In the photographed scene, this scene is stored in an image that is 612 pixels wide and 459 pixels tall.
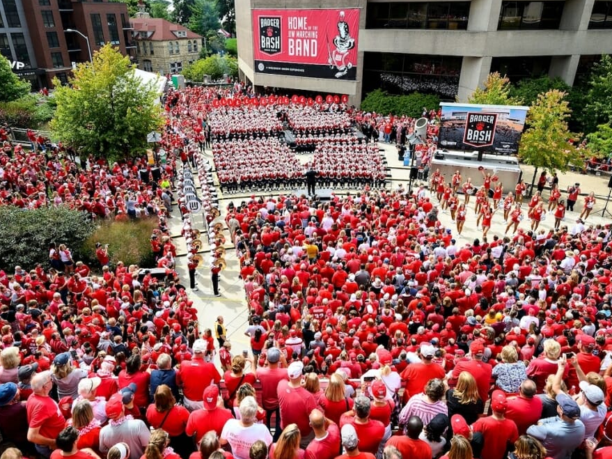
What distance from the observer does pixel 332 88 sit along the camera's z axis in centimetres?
3760

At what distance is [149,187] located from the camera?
1932cm

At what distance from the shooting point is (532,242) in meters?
13.4

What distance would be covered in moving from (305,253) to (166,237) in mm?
4773

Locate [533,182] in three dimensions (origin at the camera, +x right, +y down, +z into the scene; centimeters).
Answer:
(1162, -238, 2186)

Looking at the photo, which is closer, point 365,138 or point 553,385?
point 553,385

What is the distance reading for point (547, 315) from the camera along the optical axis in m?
8.82

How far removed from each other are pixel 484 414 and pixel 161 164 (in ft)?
70.8

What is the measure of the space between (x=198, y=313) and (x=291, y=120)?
68.2ft

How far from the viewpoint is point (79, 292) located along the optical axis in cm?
1123

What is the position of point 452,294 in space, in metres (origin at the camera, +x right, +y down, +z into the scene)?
(3.34, 1.50, 9.76)

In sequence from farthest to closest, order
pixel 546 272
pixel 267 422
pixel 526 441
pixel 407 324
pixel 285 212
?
pixel 285 212
pixel 546 272
pixel 407 324
pixel 267 422
pixel 526 441

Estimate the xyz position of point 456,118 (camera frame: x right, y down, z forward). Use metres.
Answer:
(7.69, -5.70, 21.83)

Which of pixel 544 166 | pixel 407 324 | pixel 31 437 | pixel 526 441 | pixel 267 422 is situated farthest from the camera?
pixel 544 166

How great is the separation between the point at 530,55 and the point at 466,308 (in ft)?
92.4

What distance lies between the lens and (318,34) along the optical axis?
3636 centimetres

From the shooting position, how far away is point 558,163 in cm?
2079

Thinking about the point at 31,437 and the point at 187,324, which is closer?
the point at 31,437

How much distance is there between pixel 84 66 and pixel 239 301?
17456mm

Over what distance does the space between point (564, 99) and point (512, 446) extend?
104ft

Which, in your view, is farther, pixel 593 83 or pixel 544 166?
pixel 593 83

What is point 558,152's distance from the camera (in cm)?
2073

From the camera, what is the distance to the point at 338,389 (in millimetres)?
5226
